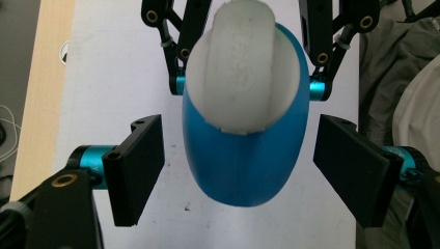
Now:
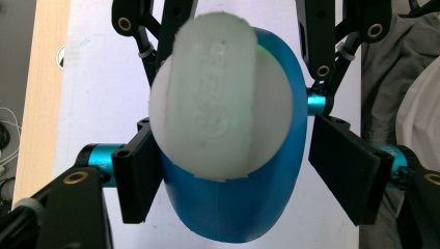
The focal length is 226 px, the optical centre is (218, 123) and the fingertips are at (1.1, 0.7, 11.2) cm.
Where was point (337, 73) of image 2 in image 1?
[335, 60]
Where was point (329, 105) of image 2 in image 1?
[327, 90]
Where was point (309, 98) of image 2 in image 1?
[310, 83]
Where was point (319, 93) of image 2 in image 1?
[318, 80]
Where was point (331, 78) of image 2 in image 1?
[329, 65]
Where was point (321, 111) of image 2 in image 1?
[320, 96]
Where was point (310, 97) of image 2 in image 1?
[311, 83]
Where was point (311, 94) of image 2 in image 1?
[312, 81]
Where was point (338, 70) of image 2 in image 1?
[336, 58]
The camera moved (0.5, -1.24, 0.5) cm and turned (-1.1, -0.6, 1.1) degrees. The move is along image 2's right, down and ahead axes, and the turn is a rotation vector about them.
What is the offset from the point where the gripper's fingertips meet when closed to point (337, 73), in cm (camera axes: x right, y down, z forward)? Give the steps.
In image 1: (335, 60)
Lens distortion: small
Without the rotation = (335, 60) rotated by (1.1, 0.6, -1.1) degrees = (337, 53)
Shift in y = 53 − 73 = -20 px
Pixels from centre = 53 − 123 = -70 px
Depth = (focal length × move down − pixels from centre × move ahead) ÷ shift = (226 × (-1.24) − (-70) × 0.5) ÷ (-20) = (-280.24 − (-35)) ÷ (-20) = -245.24 ÷ (-20) = 12.3 cm
Right of the camera = (x − centre x) × depth ÷ focal length = (337 − 218) × 12.3 ÷ 226 = 6.5 cm
Down from the camera = (y − centre y) × depth ÷ focal length = (73 − 123) × 12.3 ÷ 226 = -2.7 cm
From the fingertips = (right, down, depth) − fingertips = (6.5, -2.7, 12.3) − (1.1, 0.7, 11.2) = (5.4, -3.4, 1.1) cm
If I closed now, would that point be between the fingertips? no
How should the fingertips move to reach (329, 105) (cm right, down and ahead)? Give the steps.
In image 1: (327, 90)
Lens distortion: small
Without the rotation = (327, 90) rotated by (1.1, 0.6, -1.1) degrees = (330, 83)
Shift in y = 83 − 105 = -22 px
Pixels from centre = 83 − 123 = -40 px
Depth = (focal length × move down − pixels from centre × move ahead) ÷ shift = (226 × (-1.24) − (-40) × 0.5) ÷ (-22) = (-280.24 − (-20)) ÷ (-22) = -260.24 ÷ (-22) = 11.8 cm
Right of the camera = (x − centre x) × depth ÷ focal length = (329 − 218) × 11.8 ÷ 226 = 5.8 cm
Down from the camera = (y − centre y) × depth ÷ focal length = (105 − 123) × 11.8 ÷ 226 = -0.9 cm
From the fingertips = (right, down, depth) − fingertips = (5.8, -0.9, 11.8) − (1.1, 0.7, 11.2) = (4.7, -1.6, 0.6) cm
If I closed now, would that point be between the fingertips? maybe
